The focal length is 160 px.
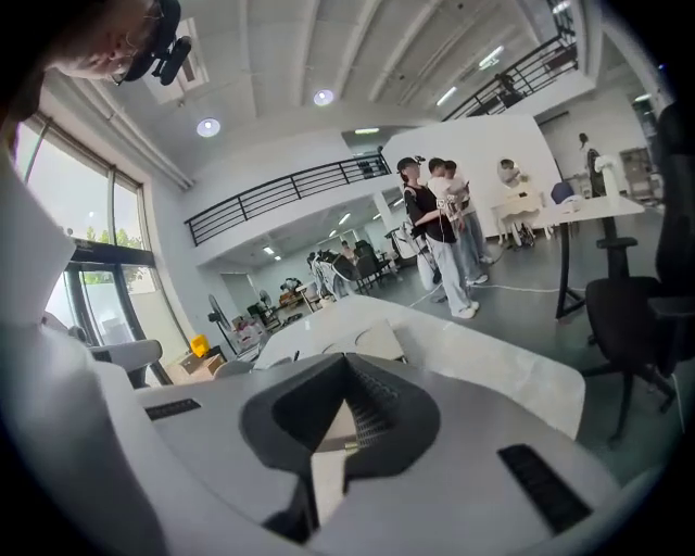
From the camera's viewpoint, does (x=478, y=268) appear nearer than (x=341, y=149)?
Yes

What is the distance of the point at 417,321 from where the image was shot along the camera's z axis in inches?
18.47

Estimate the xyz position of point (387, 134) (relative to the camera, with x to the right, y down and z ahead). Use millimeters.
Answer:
(1736, -5929, 5564)

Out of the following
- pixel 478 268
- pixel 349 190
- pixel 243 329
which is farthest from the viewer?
pixel 349 190

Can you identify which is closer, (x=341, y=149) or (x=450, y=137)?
(x=450, y=137)

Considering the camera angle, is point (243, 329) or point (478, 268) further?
point (243, 329)

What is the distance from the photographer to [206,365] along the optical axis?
1.624 meters

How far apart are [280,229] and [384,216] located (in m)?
2.991

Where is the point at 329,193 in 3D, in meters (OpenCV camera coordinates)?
(-0.459, -2.160, 4.153)

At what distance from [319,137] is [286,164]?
1447 mm

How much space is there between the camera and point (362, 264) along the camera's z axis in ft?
10.341

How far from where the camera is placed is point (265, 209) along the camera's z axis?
3.836m

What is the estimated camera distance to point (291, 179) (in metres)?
3.941

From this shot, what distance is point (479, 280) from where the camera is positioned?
1708 millimetres

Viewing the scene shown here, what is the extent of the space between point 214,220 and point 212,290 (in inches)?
70.93

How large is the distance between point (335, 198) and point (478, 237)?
350.8cm

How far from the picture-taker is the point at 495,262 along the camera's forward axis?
76.72 inches

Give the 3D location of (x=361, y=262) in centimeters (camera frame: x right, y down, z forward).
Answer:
(28.5, -21.0, 314.0)

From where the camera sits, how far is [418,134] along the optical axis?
2.939 meters

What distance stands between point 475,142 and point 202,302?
642.9 centimetres

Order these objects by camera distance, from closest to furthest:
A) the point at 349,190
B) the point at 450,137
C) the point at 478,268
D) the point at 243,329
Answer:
the point at 478,268, the point at 450,137, the point at 243,329, the point at 349,190

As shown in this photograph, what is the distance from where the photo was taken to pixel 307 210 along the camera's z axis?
157.87 inches

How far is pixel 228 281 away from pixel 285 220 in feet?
9.757
